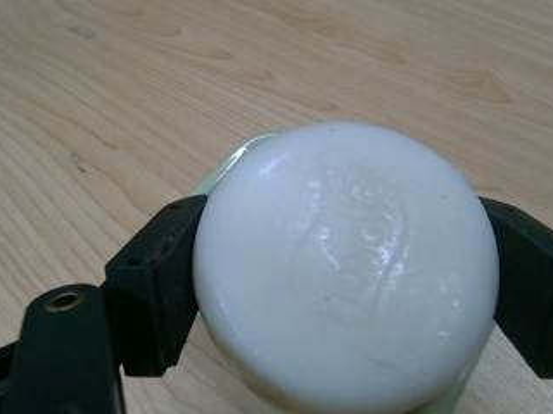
Input: Distance of the round white soap bar at pixel (x=346, y=266) from the lens? Measure in meters. Digits only.
Output: 0.071
Input: Using depth, how far is pixel (x=159, y=388) from the round white soap bar at pixel (x=346, y=266)? Measure in meters. Digits only.
Output: 0.115
Input: What depth does the camera see pixel (x=123, y=68) at? Measure in meters. Digits only.
Output: 0.257
Input: Give me the depth of pixel (x=159, y=388). Measure in meters. Digits only.
Output: 0.150
Input: Checking: how far is pixel (x=396, y=285) from my camera right now? Measure in meters. Digits only.
Output: 0.069
Input: What is the depth value of pixel (x=128, y=388)? Measure in meters. Digits only.
Output: 0.151
Input: Pixel (x=356, y=275) and pixel (x=40, y=49): how much farther off is the second one? Measure in meters. Digits only.
Output: 0.207
Input: What depth would a depth sensor at the camera report for pixel (x=502, y=185)? Measure in meters. Digits only.
Output: 0.178
